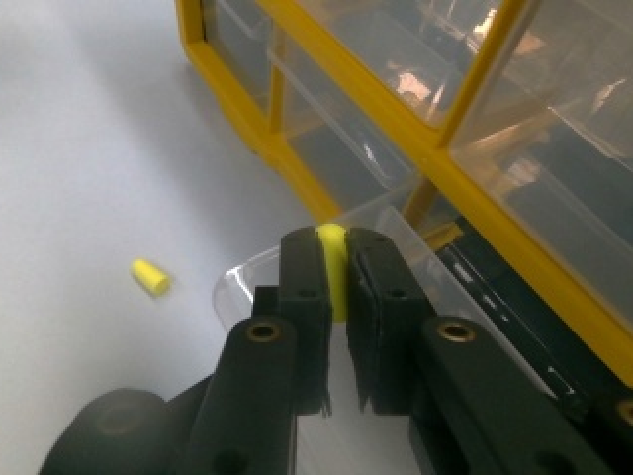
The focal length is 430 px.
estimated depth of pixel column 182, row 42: 344 mm
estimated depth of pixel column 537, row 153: 139 mm
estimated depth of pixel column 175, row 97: 337 mm
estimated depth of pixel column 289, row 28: 212 mm
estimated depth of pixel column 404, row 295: 77 mm
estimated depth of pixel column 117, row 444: 51 mm
